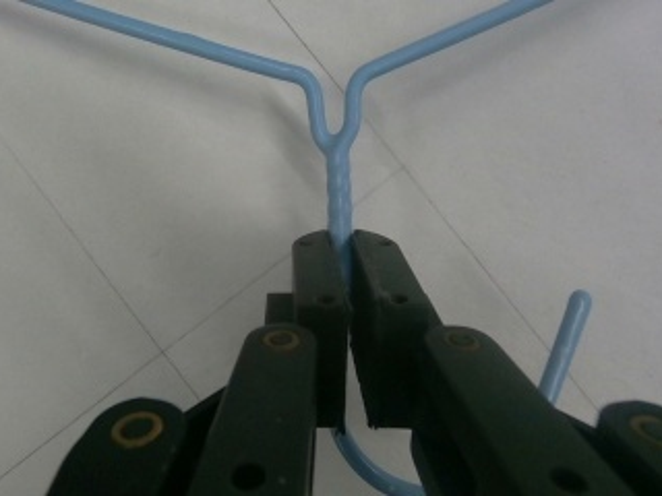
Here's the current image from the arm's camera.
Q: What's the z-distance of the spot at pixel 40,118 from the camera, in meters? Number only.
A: 0.133
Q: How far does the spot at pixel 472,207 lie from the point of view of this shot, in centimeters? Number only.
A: 13.5
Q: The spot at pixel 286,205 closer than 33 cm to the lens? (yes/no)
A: Yes
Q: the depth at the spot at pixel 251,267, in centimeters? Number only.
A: 13.4
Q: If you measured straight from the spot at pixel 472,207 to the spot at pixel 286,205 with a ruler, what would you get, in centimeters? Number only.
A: 5.5
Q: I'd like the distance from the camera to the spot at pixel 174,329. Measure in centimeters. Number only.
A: 13.4
